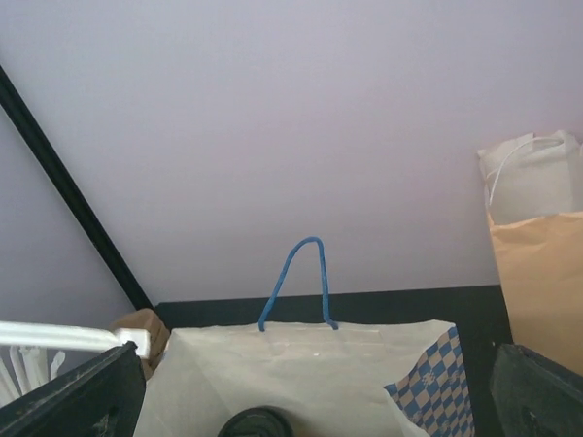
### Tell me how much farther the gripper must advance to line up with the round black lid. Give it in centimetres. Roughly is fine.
19

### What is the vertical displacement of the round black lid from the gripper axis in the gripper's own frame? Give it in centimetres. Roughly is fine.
29 down

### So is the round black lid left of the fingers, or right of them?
left

